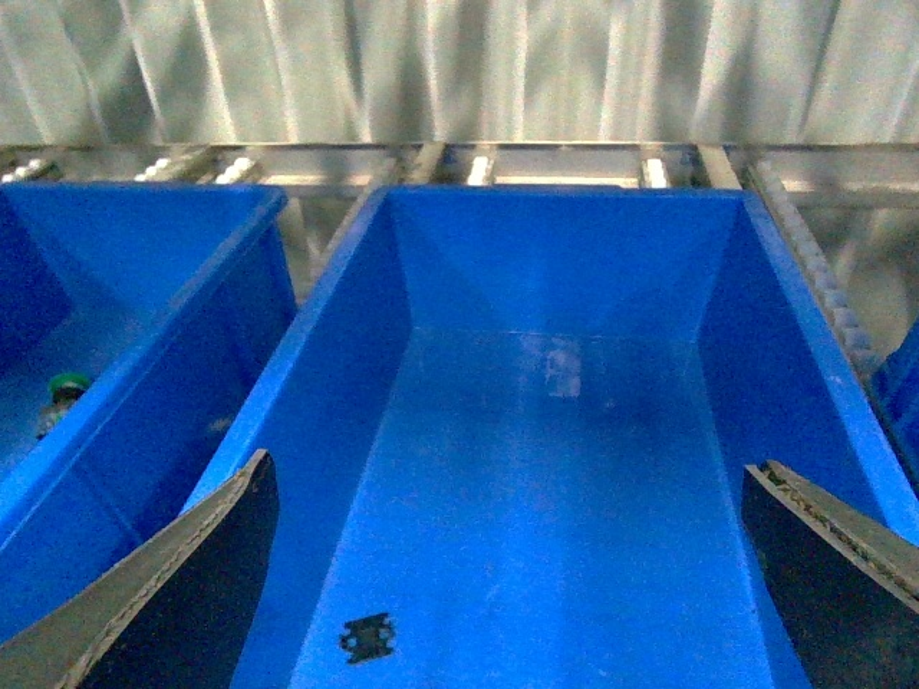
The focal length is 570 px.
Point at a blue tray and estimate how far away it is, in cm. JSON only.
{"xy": [514, 402], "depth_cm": 57.7}
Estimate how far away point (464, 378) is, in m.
0.61
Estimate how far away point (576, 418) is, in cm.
55.5
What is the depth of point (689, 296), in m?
0.60
